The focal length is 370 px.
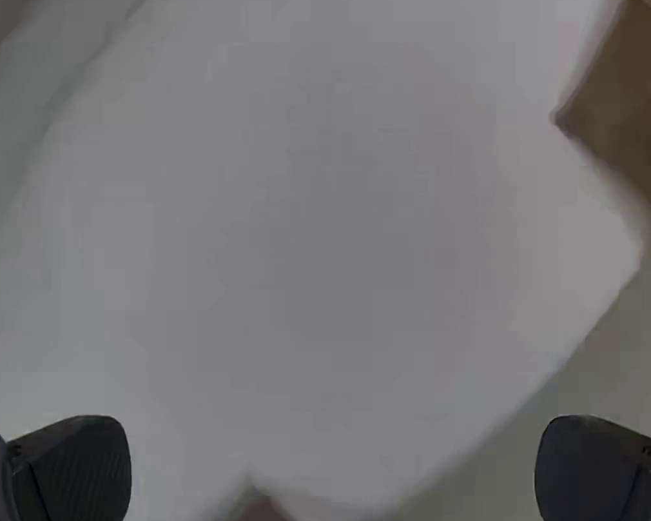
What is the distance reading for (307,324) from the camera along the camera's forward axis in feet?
3.702

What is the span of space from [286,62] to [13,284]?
1828 millimetres

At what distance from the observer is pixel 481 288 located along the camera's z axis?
1.007 m

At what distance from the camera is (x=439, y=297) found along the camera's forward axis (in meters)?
1.036

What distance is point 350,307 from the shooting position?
3.609ft

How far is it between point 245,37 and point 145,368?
1.378 m

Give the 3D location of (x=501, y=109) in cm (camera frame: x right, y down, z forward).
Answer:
(56.7, -48.3, 102.8)

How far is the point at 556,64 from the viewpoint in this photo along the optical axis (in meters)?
0.981

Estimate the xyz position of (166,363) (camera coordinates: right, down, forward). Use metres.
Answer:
(-0.586, 0.381, 1.243)

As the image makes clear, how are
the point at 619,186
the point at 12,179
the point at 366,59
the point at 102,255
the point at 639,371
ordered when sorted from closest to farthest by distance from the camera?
the point at 639,371
the point at 619,186
the point at 366,59
the point at 102,255
the point at 12,179

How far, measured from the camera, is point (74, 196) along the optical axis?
1455 mm

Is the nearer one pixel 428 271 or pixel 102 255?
pixel 428 271

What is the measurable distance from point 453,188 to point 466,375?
56.1cm

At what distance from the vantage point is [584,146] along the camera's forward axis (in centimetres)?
94.2

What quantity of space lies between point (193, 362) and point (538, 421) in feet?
3.572

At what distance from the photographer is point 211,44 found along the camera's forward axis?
1346 millimetres

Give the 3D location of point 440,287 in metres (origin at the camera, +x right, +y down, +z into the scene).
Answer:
(0.337, 0.080, 1.039)

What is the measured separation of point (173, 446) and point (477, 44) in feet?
6.032

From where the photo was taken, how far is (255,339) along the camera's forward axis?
1.165 m

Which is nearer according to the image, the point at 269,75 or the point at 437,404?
the point at 437,404

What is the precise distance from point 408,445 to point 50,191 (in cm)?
194.8

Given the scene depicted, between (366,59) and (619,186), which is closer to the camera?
(619,186)

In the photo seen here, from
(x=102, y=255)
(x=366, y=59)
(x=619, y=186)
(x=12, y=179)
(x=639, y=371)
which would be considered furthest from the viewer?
(x=12, y=179)
